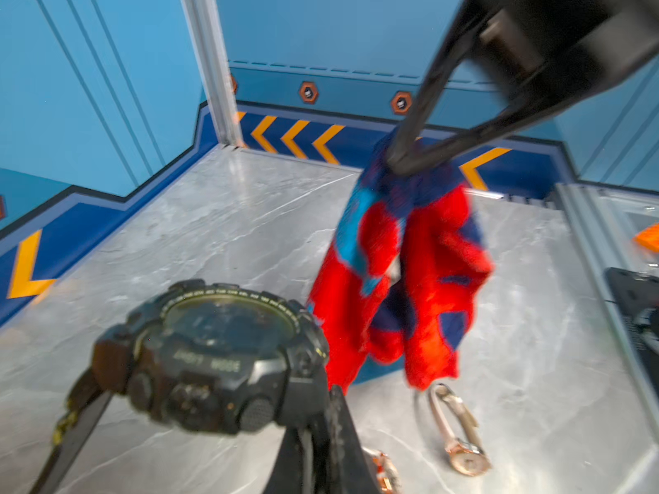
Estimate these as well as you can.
<question>How far does the spot at (266, 384) lie from the point of view of this shot in inches?</question>
<answer>2.4</answer>
<question>Which is closer to the camera if you compare the spot at (612, 25) and the spot at (544, 174)?</question>
<answer>spot at (612, 25)</answer>
<question>Compute the depth of the spot at (215, 205) in camera coordinates. Use inches.</question>
<answer>19.8</answer>
<question>What's the camera depth reading for the spot at (119, 328) in inches?</question>
<answer>2.6</answer>
<question>Measure the straight-line distance from the spot at (266, 384) to the spot at (409, 280). Use inches.</question>
<answer>5.3</answer>
<question>In terms of distance from the camera, does the spot at (34, 59) exceed the spot at (409, 280)?</question>
<answer>yep</answer>
